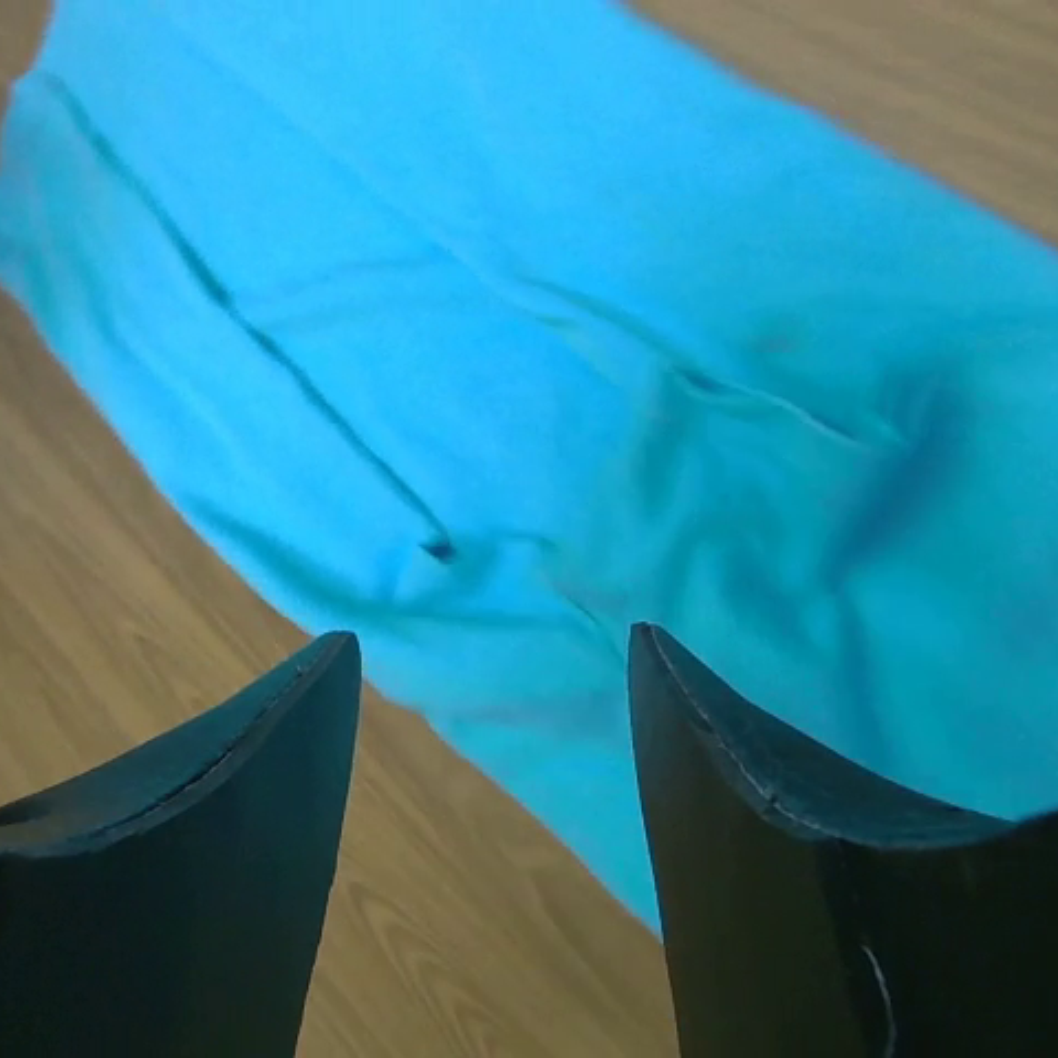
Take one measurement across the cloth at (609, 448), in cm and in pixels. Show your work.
Real span ≈ 22.3 cm
Endpoints: (456, 745), (789, 104)
Apparent span = sqrt((789 - 456)^2 + (745 - 104)^2) = 722 px
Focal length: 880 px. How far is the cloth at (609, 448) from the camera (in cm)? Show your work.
Distance from the camera = focal length * real span / apparent span = 880 * 22.3 / 722 = 27.2 cm
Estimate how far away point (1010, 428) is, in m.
0.213
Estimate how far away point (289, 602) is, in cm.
33.1
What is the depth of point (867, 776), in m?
0.085
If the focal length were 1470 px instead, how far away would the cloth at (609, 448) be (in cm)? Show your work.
Distance from the camera = focal length * real span / apparent span = 1470 * 22.3 / 722 = 45.4 cm
